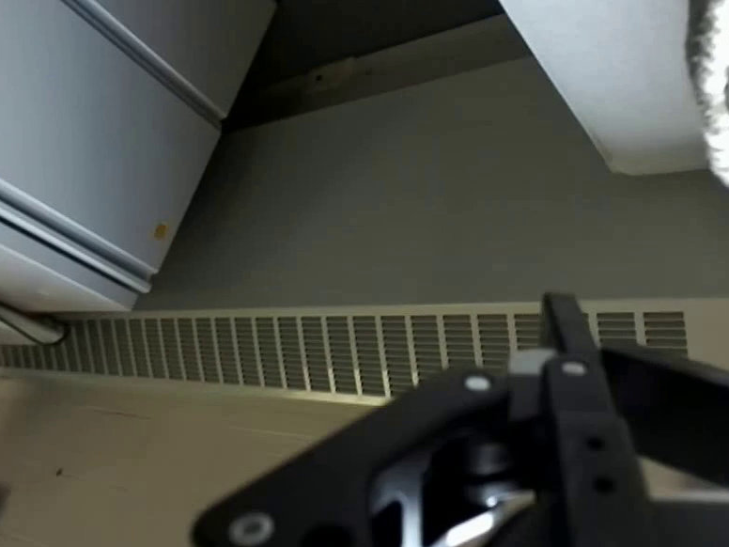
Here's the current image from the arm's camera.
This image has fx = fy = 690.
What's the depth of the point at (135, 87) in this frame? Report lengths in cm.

115.5 centimeters

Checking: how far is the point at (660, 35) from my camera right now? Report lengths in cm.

58.9 centimeters

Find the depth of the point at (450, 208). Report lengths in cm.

91.9 centimeters

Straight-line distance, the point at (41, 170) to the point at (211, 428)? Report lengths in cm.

43.3 centimeters

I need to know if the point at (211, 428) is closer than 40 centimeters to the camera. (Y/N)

N

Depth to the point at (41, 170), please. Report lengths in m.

1.014 meters

